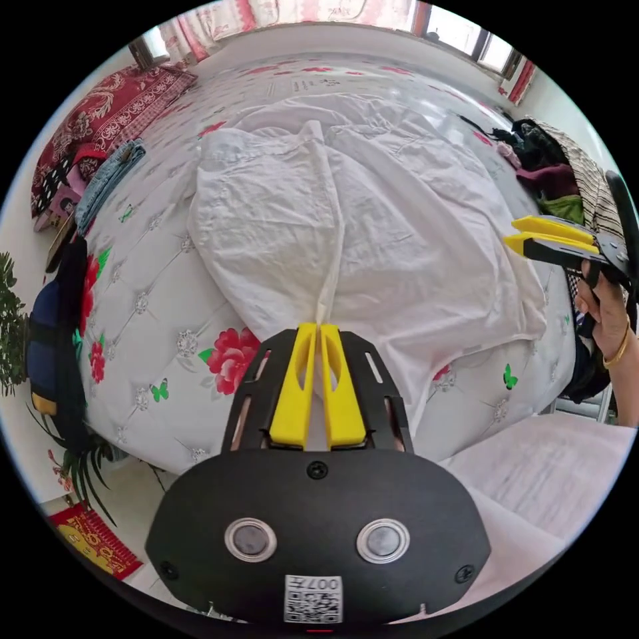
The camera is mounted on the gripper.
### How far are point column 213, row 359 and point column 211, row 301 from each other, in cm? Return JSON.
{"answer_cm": 7.5}

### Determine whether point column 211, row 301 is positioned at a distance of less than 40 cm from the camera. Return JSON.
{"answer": true}

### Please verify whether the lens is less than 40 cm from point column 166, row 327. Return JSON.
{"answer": true}

